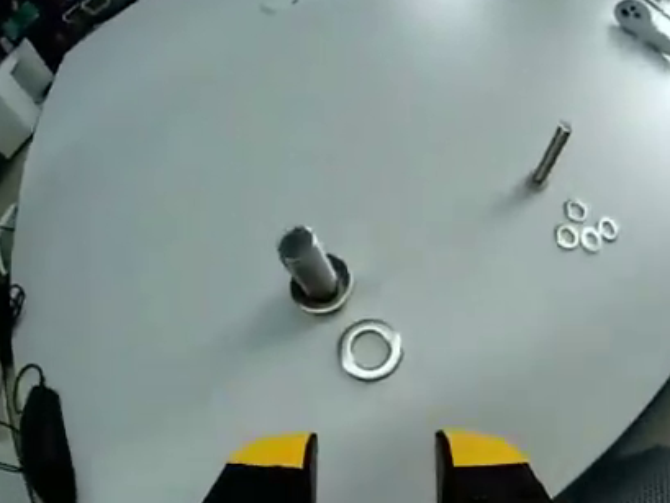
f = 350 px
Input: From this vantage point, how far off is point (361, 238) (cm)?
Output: 22.3 cm
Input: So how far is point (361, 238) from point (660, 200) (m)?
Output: 0.263 m
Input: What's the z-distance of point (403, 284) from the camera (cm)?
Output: 20.6 cm
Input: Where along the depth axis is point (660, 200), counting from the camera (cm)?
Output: 19.6 cm
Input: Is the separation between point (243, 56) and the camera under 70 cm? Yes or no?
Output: yes
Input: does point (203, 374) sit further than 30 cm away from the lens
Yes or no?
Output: no
